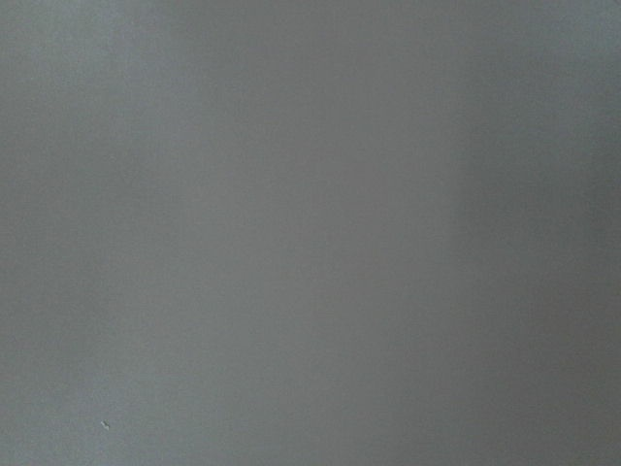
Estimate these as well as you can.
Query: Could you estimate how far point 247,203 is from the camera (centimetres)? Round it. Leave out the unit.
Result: 34
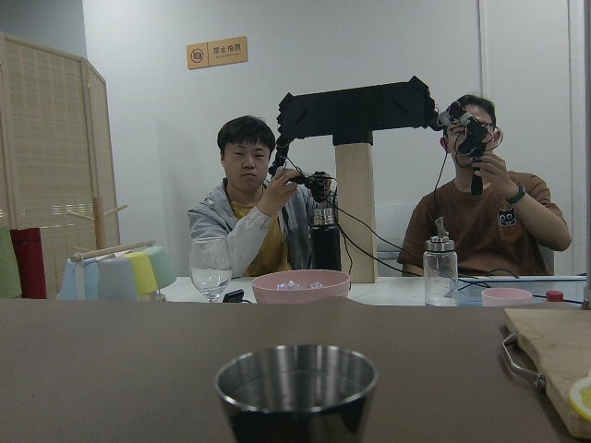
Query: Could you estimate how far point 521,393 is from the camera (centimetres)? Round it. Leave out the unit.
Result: 34
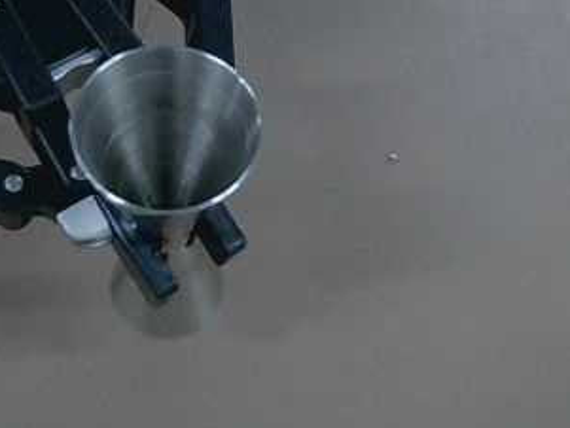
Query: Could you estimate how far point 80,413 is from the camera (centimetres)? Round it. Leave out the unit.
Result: 38
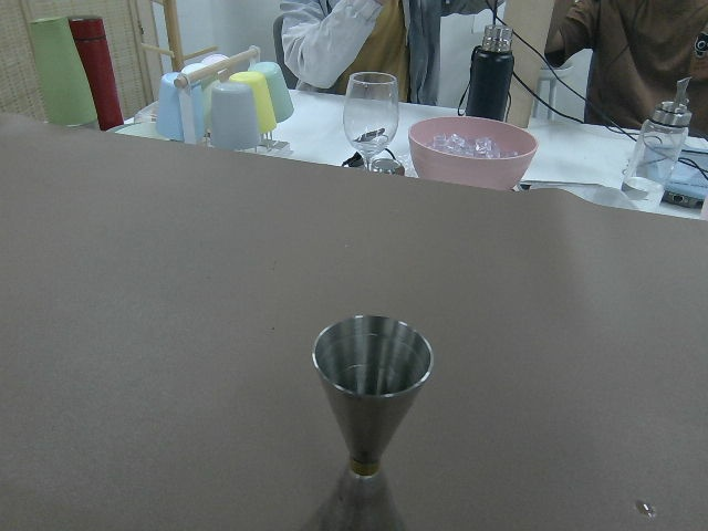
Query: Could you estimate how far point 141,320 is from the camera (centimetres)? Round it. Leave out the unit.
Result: 39
